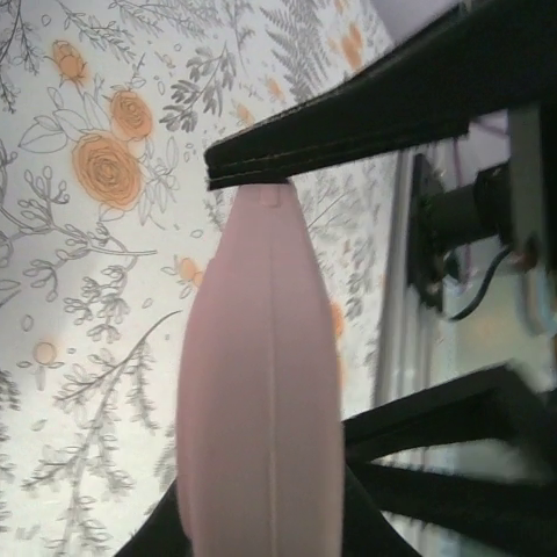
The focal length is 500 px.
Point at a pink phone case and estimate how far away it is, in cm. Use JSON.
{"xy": [260, 383], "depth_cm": 6.1}
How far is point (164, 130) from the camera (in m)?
0.285
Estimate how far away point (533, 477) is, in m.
0.120
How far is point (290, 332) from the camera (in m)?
0.065
